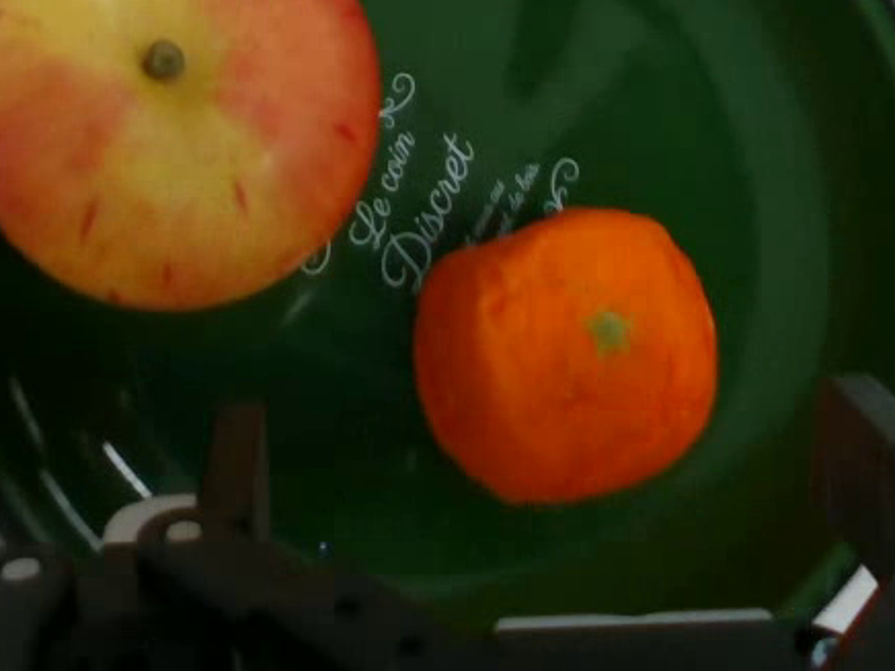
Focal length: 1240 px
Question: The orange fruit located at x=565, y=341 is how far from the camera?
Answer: 23.5 cm

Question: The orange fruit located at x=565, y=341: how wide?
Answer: 6.2 cm

